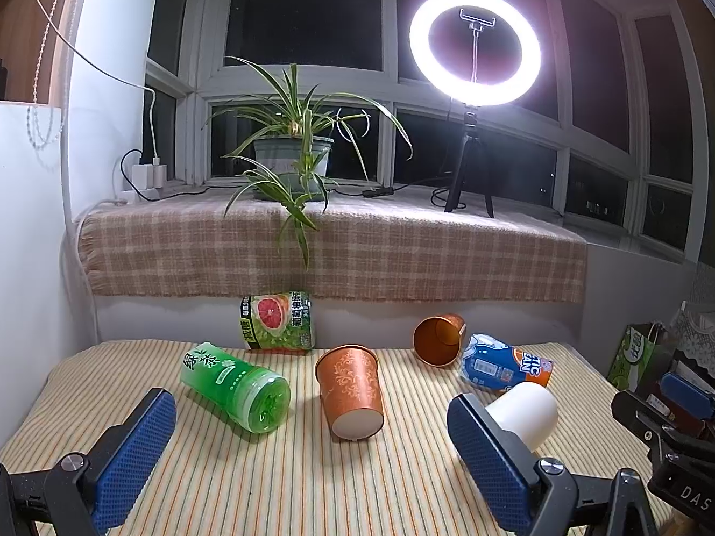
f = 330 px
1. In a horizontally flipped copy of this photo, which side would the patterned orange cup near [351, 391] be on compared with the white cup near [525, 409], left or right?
right
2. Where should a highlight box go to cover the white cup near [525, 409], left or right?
right
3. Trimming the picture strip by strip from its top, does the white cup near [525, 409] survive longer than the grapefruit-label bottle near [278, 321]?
yes
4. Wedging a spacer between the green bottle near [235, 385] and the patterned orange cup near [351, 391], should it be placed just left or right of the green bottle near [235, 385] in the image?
right
